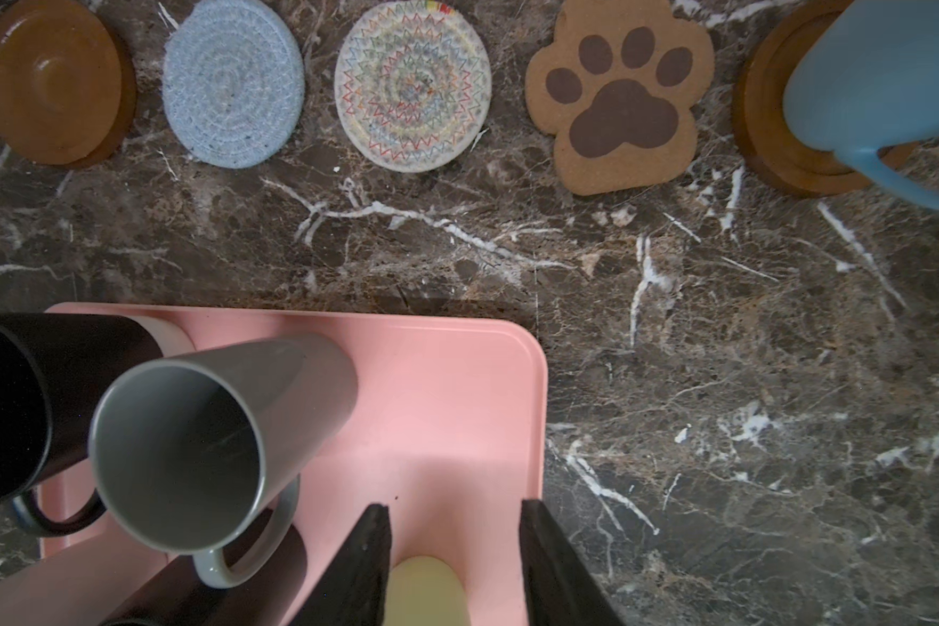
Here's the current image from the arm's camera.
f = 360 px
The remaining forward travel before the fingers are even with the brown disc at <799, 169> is seven inches.
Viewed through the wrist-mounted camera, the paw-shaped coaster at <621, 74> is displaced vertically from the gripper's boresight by five inches up.
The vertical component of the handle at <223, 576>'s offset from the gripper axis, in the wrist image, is four inches down.
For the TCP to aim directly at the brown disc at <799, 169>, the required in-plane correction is nine inches right and three inches up.
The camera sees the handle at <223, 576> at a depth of seven inches.
